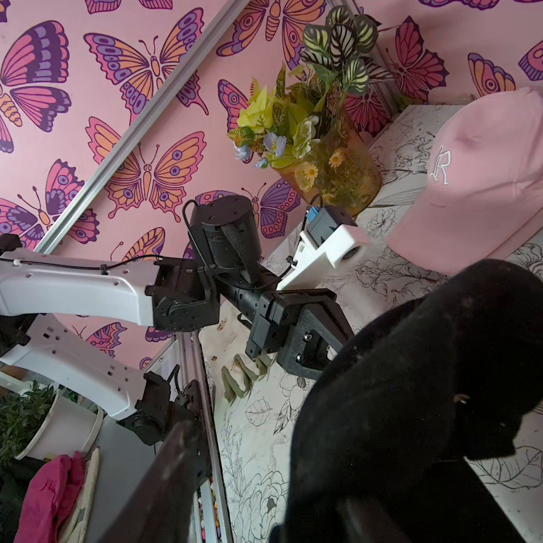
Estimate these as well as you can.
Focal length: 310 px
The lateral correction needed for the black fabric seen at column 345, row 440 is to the right.
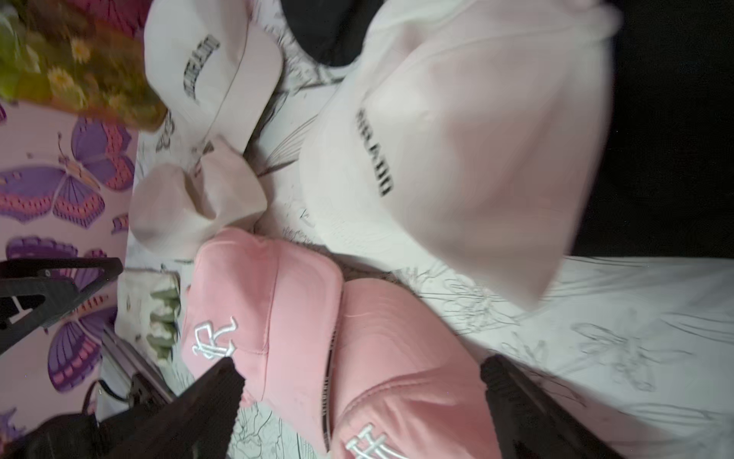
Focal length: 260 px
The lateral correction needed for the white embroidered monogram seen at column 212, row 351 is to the left.
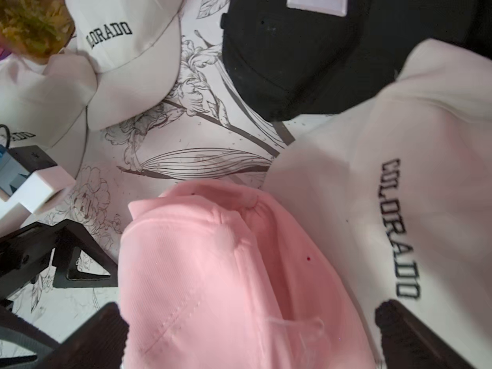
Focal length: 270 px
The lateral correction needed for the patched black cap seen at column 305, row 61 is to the right.
